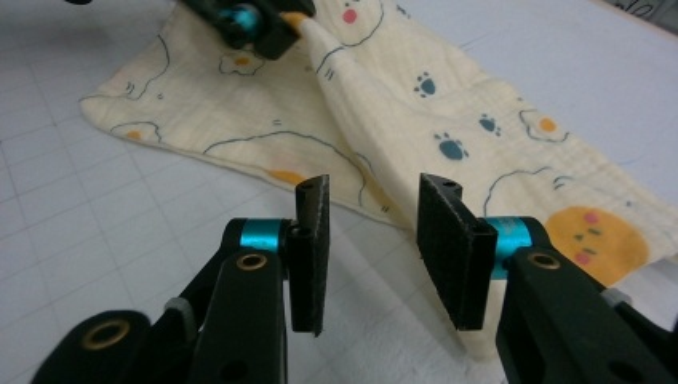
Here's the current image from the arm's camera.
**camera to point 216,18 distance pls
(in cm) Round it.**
16

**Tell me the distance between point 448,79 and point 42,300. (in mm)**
238

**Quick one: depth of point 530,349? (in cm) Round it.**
6

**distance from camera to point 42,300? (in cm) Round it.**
13

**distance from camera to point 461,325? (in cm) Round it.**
8

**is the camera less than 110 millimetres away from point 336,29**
no

